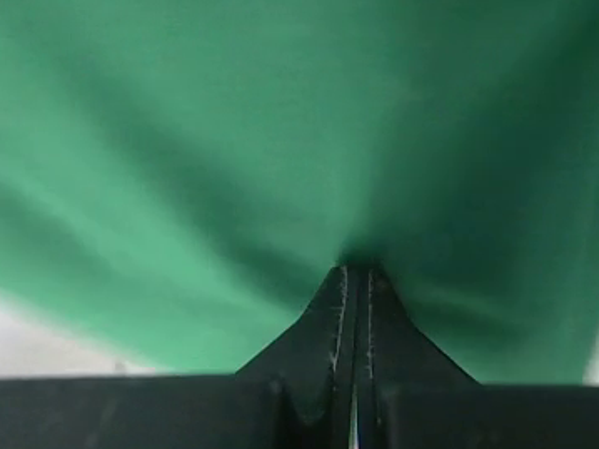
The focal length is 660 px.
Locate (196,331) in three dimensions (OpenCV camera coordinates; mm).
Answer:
(-30, 32, 200)

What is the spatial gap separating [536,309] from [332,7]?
0.07 metres

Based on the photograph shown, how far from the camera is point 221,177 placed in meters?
0.15

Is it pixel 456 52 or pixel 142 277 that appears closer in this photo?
pixel 456 52

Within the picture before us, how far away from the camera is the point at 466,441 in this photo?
3.3 cm

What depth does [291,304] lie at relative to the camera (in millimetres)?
164

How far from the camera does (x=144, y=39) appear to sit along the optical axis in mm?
140

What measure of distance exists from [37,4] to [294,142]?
6.5 centimetres

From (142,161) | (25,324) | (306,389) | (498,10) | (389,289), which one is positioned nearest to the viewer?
(306,389)

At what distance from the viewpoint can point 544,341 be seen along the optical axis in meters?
0.14

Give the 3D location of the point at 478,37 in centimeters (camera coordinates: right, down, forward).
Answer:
(3.0, -3.1, 10.5)

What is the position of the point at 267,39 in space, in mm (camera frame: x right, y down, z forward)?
(-6, -35, 125)

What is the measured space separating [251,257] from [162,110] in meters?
0.04

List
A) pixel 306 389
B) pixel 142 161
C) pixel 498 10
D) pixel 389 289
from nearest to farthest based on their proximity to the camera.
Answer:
pixel 306 389
pixel 498 10
pixel 389 289
pixel 142 161

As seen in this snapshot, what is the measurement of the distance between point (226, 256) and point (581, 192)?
8.7 cm

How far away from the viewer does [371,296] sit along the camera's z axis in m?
0.12

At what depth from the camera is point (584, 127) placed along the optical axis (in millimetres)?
107

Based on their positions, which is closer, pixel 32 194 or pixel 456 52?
pixel 456 52

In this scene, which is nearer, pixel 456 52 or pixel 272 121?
pixel 456 52

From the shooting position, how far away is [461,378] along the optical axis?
3.35 inches

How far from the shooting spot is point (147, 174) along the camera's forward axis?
16.0 cm
